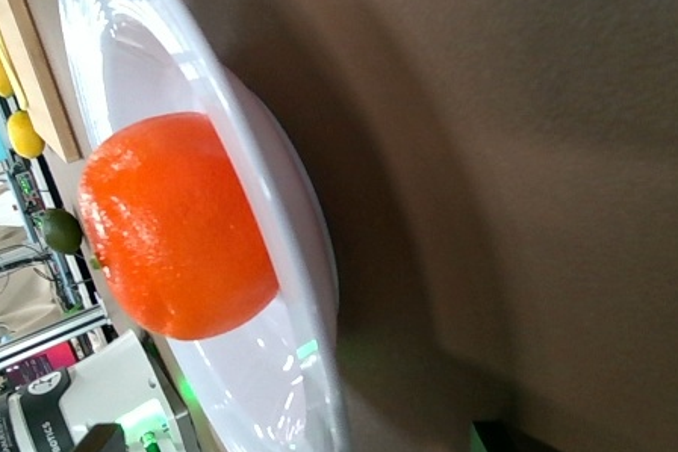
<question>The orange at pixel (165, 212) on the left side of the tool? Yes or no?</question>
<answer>Yes.</answer>
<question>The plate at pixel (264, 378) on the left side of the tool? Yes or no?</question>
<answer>Yes.</answer>
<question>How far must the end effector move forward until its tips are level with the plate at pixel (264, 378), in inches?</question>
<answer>About 2.7 in.</answer>
